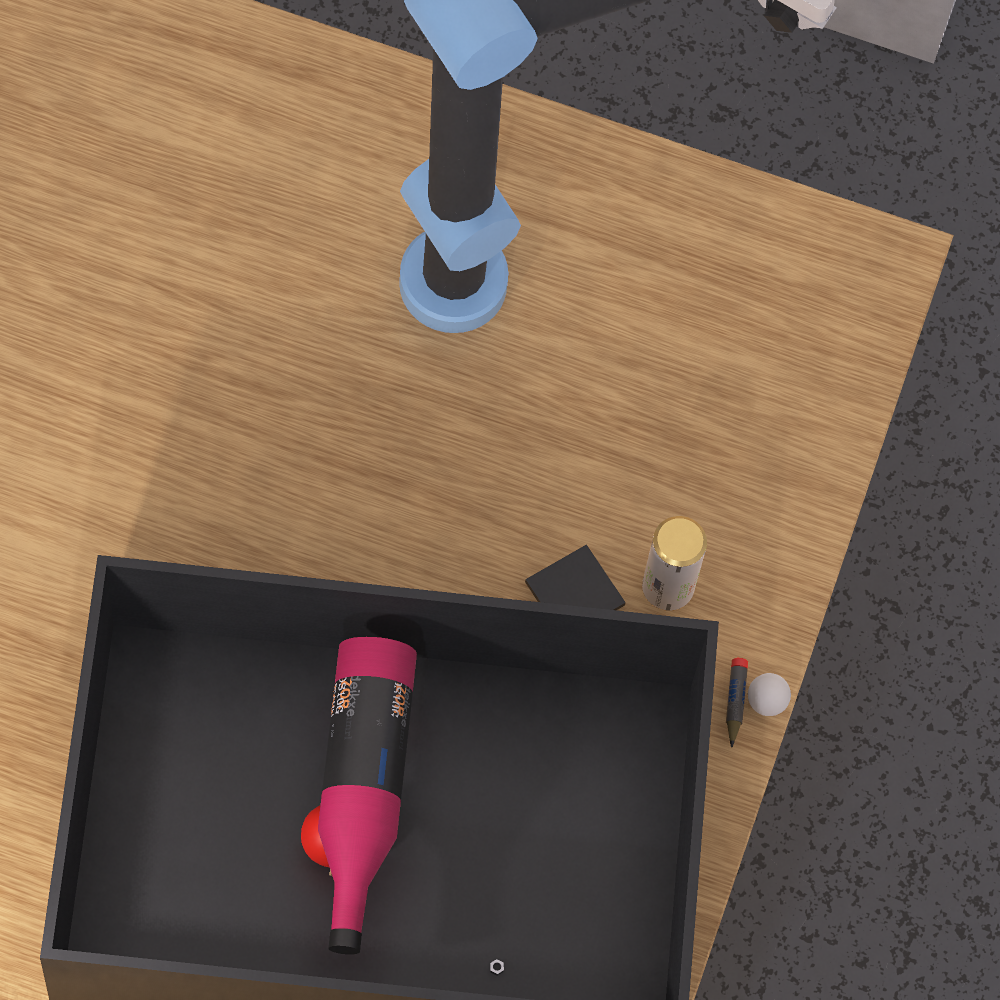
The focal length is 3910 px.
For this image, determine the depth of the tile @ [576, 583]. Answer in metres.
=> 3.93 meters.
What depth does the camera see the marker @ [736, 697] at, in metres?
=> 3.89 meters.
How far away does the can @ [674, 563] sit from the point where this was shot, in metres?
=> 3.82 meters.
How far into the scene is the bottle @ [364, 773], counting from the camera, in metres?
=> 3.71 meters.
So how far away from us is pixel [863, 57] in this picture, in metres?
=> 4.93 meters.
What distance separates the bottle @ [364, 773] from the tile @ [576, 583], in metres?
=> 0.35 meters.
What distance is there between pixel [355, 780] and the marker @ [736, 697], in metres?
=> 0.42 meters.
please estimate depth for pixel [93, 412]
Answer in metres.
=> 3.99 meters.
